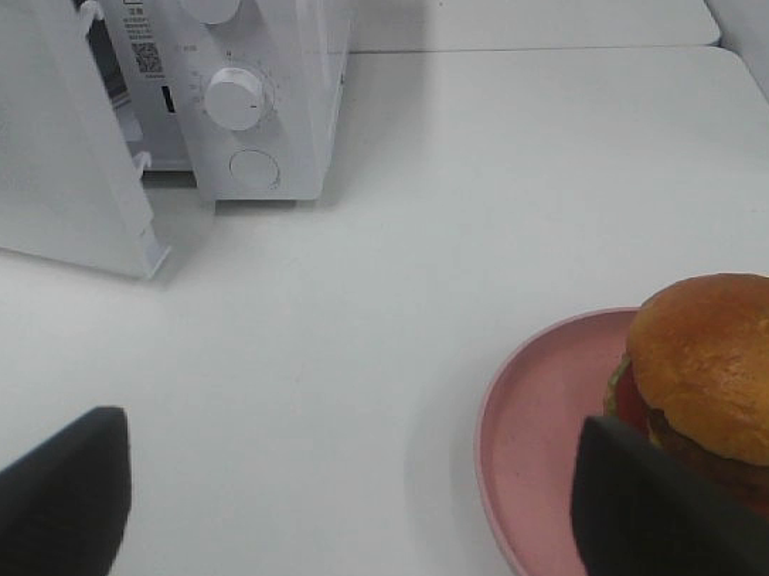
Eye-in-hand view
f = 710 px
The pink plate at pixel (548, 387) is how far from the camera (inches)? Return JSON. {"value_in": 15.3}
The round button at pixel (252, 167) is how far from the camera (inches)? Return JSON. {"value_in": 20.0}
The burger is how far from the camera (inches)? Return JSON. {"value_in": 10.6}
